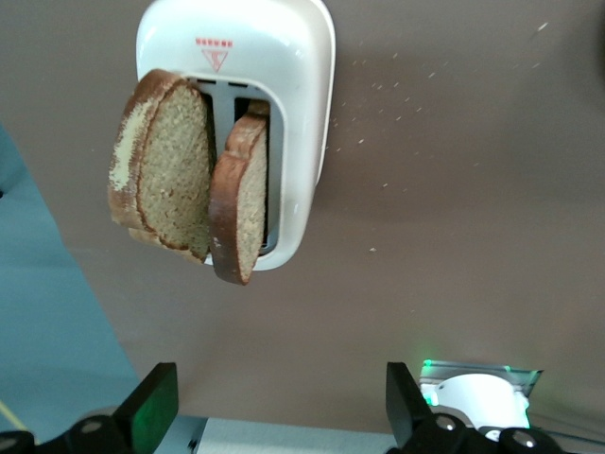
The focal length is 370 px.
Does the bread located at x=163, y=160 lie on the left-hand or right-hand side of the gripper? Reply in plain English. Relative to my fingers, the bread located at x=163, y=160 is on my left.
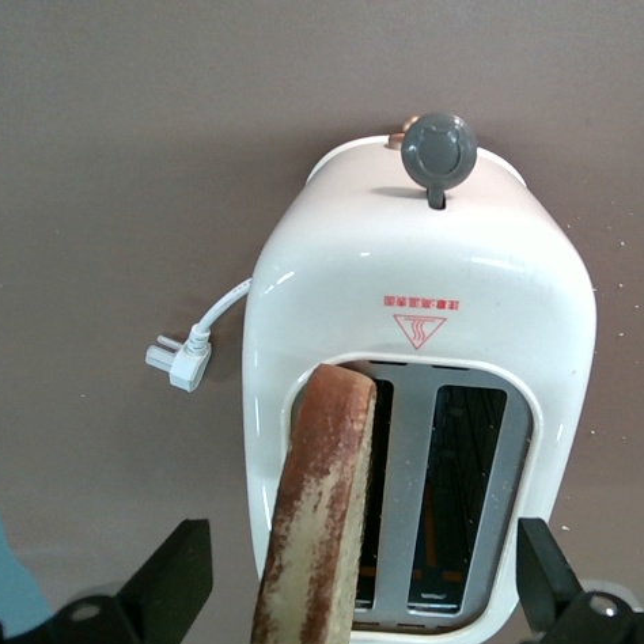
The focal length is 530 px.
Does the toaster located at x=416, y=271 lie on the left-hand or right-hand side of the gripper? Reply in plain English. Relative to my fingers, the toaster located at x=416, y=271 is on my right.
